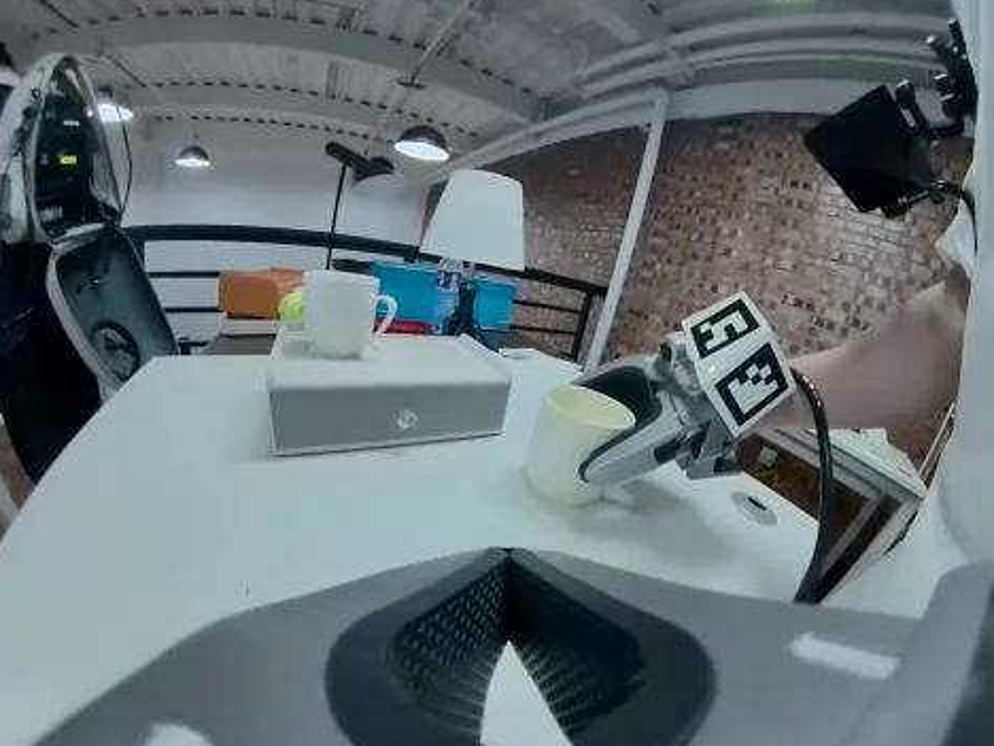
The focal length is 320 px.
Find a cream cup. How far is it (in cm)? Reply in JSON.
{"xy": [576, 441], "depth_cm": 25.5}
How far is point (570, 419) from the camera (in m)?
0.251
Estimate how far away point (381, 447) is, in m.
0.304
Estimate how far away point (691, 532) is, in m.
0.275
